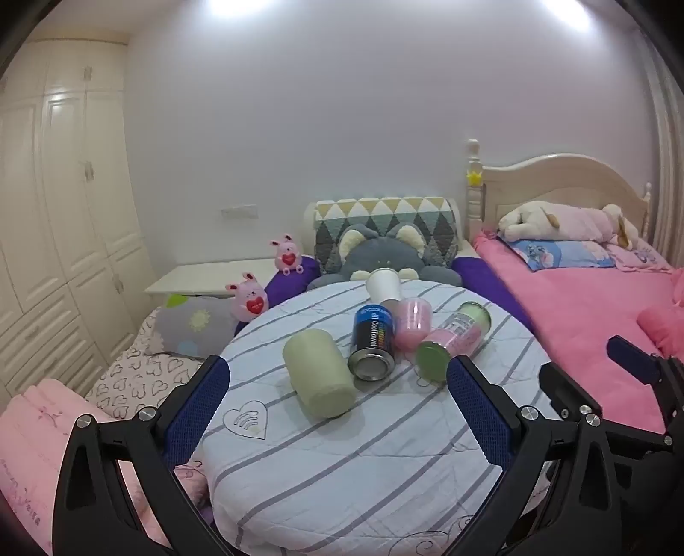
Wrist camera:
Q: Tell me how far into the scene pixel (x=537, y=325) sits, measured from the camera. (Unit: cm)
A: Estimated at 61.1 cm.
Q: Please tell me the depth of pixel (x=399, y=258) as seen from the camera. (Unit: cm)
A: It's roughly 102.6 cm from the lens.
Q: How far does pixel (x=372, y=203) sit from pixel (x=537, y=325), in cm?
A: Approximately 88.7 cm.
